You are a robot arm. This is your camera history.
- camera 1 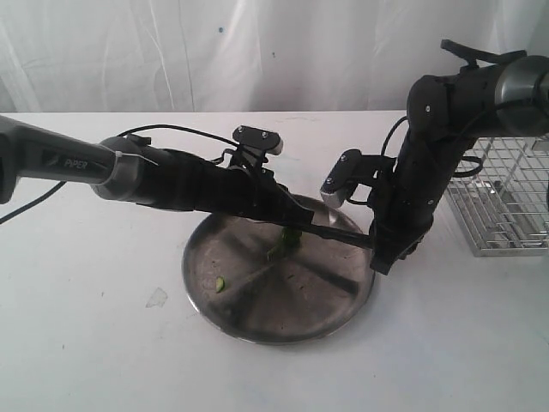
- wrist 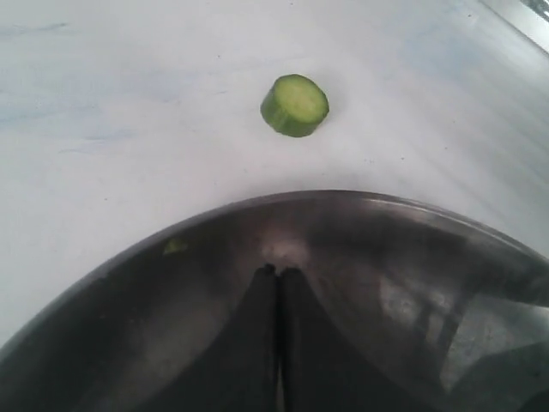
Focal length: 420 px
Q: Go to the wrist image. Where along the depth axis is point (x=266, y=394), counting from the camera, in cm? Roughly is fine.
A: Roughly 6 centimetres.
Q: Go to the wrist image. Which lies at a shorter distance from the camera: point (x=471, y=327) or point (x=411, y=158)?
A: Point (x=471, y=327), it seems.
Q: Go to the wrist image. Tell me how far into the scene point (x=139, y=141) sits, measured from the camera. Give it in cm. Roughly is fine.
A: Looks like 17 centimetres.
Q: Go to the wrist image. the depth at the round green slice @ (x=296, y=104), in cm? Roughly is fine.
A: Estimated at 18 centimetres.
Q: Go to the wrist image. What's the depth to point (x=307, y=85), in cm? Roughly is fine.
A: It's roughly 19 centimetres from the lens.
